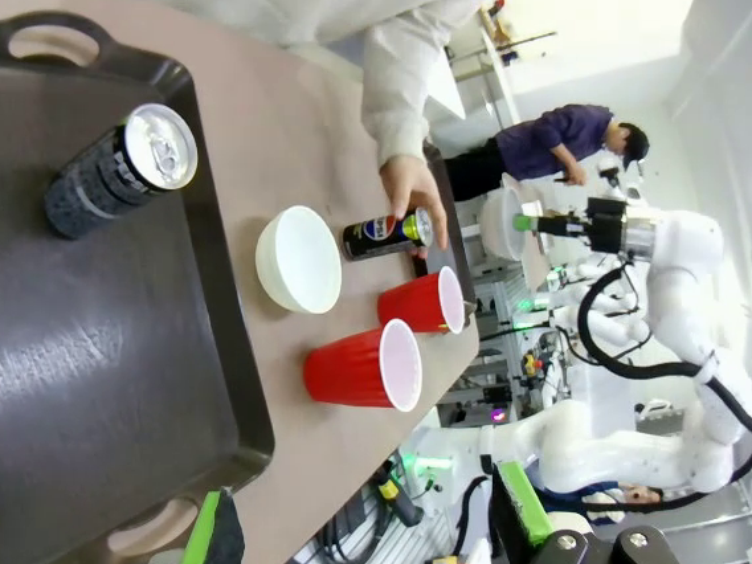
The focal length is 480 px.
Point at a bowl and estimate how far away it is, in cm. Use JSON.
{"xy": [299, 258], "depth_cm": 47.9}
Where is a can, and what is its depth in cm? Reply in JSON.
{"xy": [121, 168], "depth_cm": 23.0}
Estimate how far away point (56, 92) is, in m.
0.298
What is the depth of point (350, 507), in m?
0.783
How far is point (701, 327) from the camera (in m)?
0.585
